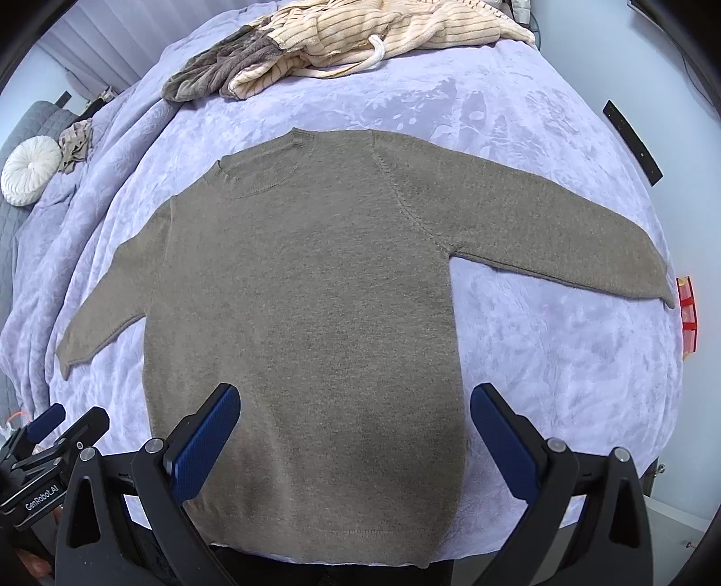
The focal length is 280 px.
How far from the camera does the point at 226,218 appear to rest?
0.334 metres

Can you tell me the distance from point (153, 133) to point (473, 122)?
679mm

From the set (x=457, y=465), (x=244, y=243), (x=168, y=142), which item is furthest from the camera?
(x=168, y=142)

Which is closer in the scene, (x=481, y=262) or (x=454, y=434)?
(x=454, y=434)

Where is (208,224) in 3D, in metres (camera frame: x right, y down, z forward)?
(-0.207, -0.115, 0.339)

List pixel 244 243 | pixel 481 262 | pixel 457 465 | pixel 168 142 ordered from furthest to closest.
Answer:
pixel 168 142, pixel 244 243, pixel 481 262, pixel 457 465

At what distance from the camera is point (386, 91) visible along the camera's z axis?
33.2 centimetres

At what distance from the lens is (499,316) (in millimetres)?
250

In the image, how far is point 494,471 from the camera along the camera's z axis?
0.211m

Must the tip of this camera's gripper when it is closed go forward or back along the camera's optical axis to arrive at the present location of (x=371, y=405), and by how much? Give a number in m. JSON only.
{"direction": "forward", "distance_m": 0.119}

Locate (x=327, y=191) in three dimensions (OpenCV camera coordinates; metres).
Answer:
(-0.033, -0.137, 0.311)

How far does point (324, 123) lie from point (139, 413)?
20.01 inches

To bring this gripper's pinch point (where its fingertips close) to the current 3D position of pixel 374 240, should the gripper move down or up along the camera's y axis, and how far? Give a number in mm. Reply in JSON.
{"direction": "up", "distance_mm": 106}

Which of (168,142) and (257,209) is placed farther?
(168,142)

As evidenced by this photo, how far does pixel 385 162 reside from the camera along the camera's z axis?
0.303 metres

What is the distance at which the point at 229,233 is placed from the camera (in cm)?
32.8

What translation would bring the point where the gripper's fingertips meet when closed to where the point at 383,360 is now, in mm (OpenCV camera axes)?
(26, 15, 129)

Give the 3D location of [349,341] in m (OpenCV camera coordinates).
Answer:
(-0.006, 0.035, 0.269)

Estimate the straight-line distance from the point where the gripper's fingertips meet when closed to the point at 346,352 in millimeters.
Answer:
138

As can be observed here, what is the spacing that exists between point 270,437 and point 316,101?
462 millimetres

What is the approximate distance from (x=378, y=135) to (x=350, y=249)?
0.547 ft

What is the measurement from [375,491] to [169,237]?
0.438 m

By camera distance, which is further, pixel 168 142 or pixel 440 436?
pixel 168 142

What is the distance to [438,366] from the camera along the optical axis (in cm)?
24.7

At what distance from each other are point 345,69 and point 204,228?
0.359m

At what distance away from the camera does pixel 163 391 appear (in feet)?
0.963

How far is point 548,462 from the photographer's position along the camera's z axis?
0.185ft
